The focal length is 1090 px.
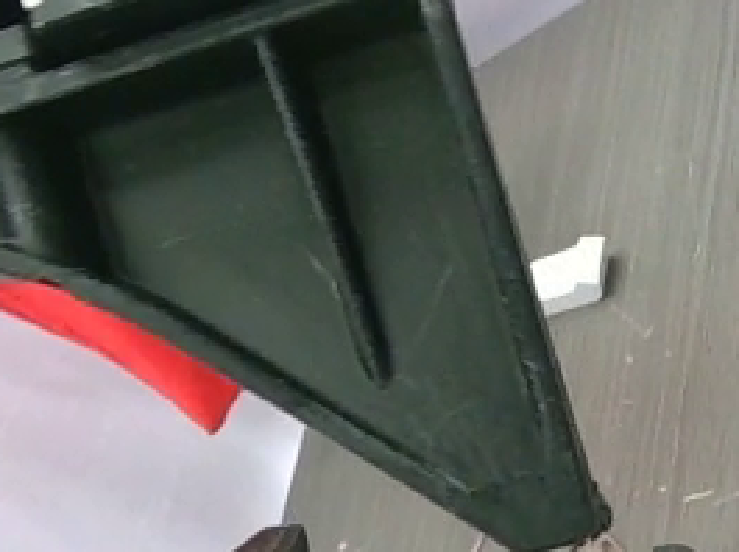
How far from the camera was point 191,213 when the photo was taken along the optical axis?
15.5 centimetres

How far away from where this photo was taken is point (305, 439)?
885 millimetres

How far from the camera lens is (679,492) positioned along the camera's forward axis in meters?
0.512

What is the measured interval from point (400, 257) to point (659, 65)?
0.571 m

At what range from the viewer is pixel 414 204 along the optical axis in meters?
0.150

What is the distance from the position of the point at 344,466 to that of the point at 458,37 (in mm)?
688

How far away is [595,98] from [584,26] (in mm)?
76

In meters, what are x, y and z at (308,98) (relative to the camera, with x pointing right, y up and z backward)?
(-0.008, 0.023, -0.149)

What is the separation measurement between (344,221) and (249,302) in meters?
0.017

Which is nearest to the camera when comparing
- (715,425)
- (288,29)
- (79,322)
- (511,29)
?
(288,29)

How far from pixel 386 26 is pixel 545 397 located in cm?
5.3

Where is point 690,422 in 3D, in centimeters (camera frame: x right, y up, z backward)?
(15.9, -7.2, -52.5)

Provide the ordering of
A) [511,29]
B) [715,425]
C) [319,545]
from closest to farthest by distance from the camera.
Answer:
[715,425] → [319,545] → [511,29]

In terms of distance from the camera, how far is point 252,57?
14.7 centimetres

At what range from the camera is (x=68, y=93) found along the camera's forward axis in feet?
0.473

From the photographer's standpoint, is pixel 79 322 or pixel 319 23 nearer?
pixel 319 23

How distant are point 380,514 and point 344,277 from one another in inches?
24.05

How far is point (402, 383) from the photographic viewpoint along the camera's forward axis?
151 millimetres

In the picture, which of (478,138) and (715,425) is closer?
(478,138)

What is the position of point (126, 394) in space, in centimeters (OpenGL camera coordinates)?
(-18.3, -9.1, -84.9)

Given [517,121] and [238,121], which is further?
[517,121]

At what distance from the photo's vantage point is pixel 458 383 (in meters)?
0.150

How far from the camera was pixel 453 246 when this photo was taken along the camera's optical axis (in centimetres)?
15.0
